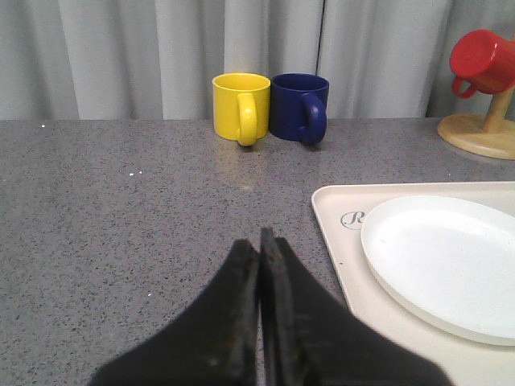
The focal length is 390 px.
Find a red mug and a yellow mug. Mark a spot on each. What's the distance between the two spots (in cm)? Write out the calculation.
Red mug: pixel (481, 60), depth ≈ 51.2 cm
Yellow mug: pixel (240, 92), depth ≈ 55.8 cm
Difference in the image plane ≈ 31.4 cm
Depth difference = 55.8 - 51.2 = 4.6 cm
Straight-line distance = √(difference in the image plane² + depth difference²) = √(31.4² + 4.6²) = 31.7 cm
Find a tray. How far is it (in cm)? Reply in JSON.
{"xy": [471, 362], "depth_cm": 28.8}
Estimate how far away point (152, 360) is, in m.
0.061
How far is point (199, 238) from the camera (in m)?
0.400
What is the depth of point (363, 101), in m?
0.694
